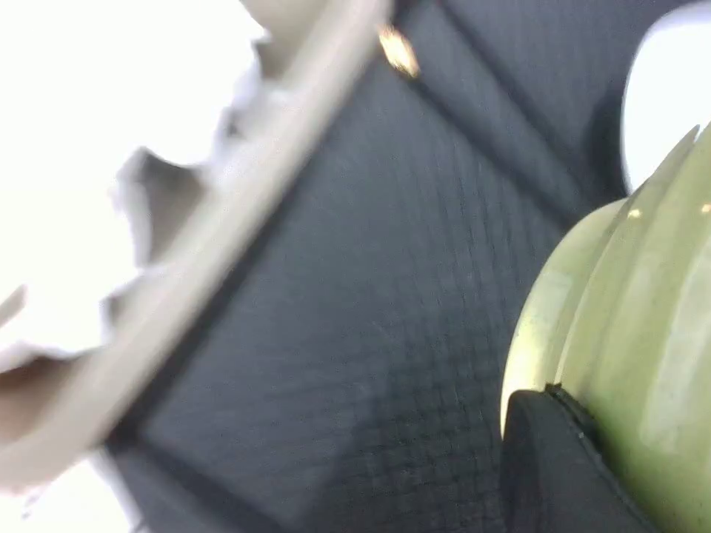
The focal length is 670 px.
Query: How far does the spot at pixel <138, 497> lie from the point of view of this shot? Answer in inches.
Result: 10.8 in.
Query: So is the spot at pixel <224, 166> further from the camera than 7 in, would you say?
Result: Yes.
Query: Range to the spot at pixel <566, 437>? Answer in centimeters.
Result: 10.1 cm.
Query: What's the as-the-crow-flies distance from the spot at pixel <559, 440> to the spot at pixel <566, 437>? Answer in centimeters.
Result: 0.1 cm.
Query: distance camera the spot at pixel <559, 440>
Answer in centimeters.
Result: 10.1 cm.
